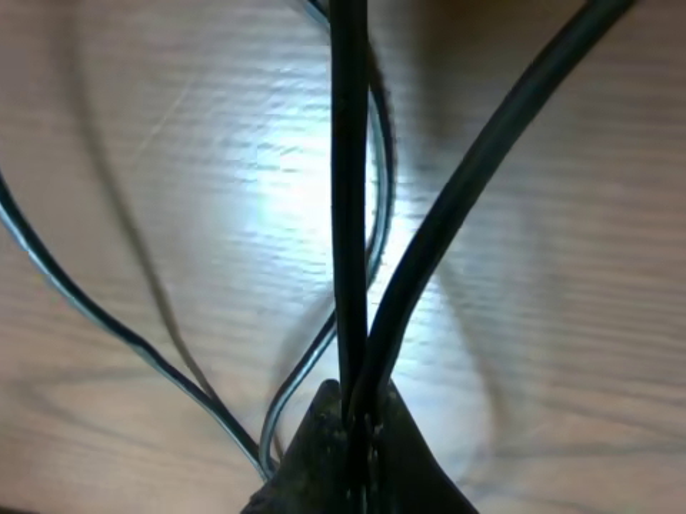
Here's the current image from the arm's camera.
(1) Which is further off, the point at column 380, row 350 or the point at column 552, row 222?
A: the point at column 552, row 222 B: the point at column 380, row 350
Solution: A
(2) the depth at the point at column 106, row 254?
A: 2.8 inches B: 1.3 inches C: 6.1 inches D: 0.6 inches
Solution: C
(3) what depth is the point at column 90, row 216 at
A: 9.7 inches B: 5.7 inches
Solution: B
